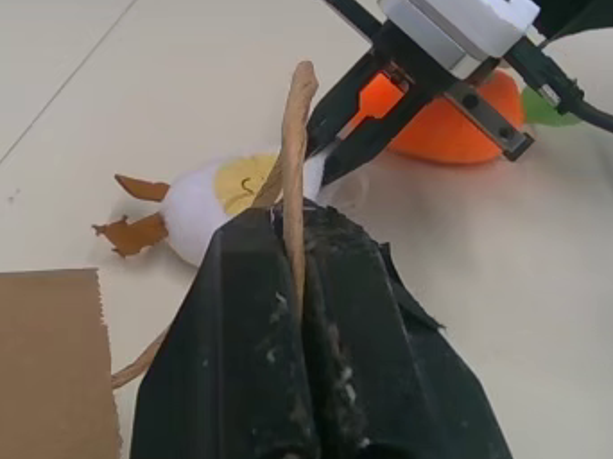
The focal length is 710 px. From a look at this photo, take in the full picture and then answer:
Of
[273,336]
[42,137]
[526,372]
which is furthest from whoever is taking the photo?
[42,137]

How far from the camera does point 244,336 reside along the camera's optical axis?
6.4 cm

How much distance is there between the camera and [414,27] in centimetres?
23.9

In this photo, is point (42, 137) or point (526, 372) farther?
point (42, 137)

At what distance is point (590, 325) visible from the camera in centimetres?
30.5

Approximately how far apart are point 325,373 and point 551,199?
0.321 meters

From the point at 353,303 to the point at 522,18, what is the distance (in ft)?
0.621

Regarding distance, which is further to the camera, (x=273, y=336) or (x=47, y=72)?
(x=47, y=72)

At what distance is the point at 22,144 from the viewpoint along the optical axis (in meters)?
0.391

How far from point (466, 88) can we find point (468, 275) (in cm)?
8.7

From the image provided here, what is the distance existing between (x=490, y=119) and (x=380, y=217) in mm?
79

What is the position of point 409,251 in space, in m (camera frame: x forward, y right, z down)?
(0.332, 0.046, 0.010)

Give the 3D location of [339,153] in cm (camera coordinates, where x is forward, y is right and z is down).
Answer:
(31.0, 1.4, -3.3)

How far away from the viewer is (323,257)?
0.074 m

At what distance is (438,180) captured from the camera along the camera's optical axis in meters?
0.370

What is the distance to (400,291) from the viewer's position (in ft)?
0.238

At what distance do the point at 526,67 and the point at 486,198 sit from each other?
12.3cm

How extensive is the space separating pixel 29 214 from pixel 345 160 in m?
0.162

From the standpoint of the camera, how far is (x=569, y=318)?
1.007ft

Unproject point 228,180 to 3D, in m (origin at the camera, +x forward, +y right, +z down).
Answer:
(0.306, -0.034, -0.022)

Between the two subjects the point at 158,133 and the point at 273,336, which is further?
the point at 158,133

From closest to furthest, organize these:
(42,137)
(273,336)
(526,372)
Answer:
1. (273,336)
2. (526,372)
3. (42,137)

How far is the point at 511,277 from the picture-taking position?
323 millimetres
